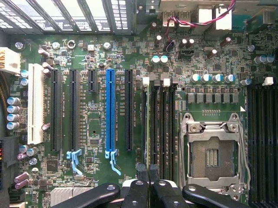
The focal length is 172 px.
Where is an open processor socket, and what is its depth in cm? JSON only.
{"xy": [212, 153], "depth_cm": 19.8}
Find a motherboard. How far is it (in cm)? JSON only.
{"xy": [98, 130], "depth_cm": 19.8}
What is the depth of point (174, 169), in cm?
19.6
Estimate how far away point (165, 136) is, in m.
0.20
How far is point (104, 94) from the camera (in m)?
0.20
